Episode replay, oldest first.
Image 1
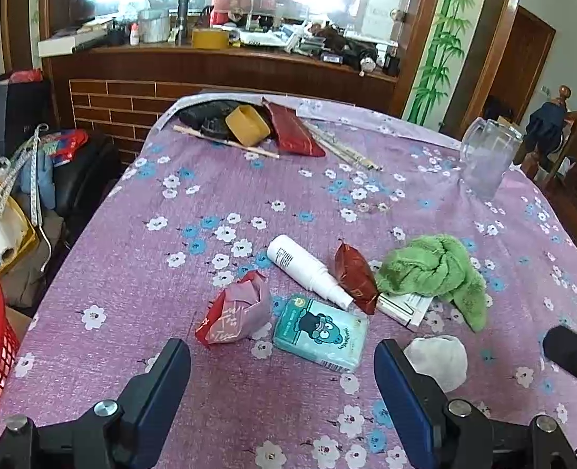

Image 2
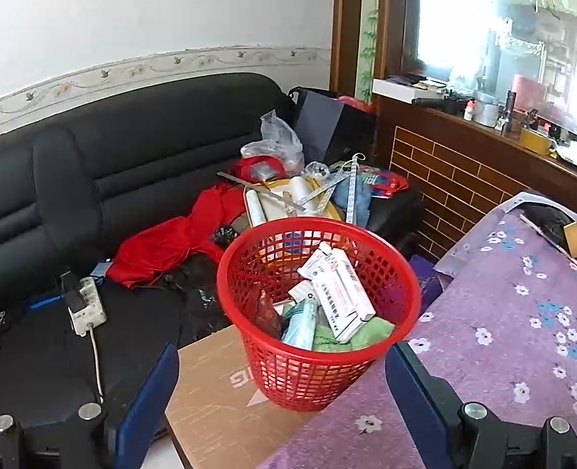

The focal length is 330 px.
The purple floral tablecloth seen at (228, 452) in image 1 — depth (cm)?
18.9 cm
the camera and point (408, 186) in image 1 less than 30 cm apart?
no
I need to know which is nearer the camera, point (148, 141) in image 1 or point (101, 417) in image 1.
point (101, 417) in image 1
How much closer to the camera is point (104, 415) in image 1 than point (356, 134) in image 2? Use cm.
116.3 cm
